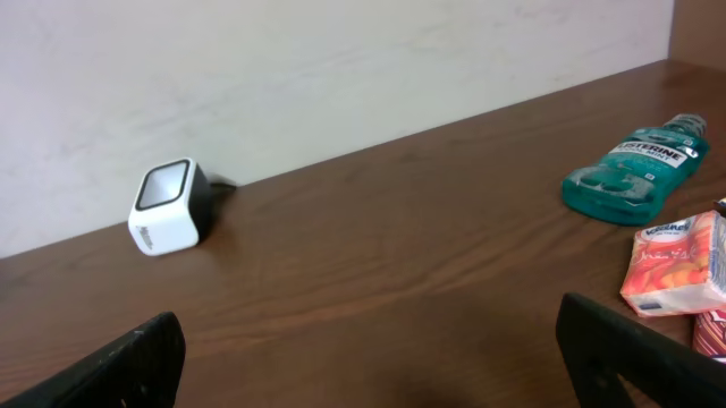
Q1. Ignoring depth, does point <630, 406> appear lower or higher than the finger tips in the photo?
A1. Lower

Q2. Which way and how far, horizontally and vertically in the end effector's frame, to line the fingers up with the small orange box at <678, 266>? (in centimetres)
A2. 20.2 cm to the right / 6.3 cm down

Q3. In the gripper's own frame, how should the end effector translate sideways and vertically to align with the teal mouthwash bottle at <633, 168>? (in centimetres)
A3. 24.4 cm to the right / 3.7 cm down

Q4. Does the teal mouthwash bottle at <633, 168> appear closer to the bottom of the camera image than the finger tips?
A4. No

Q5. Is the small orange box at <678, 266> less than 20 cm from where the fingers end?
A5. No

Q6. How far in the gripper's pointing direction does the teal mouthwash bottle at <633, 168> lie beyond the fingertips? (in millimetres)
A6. 240 mm

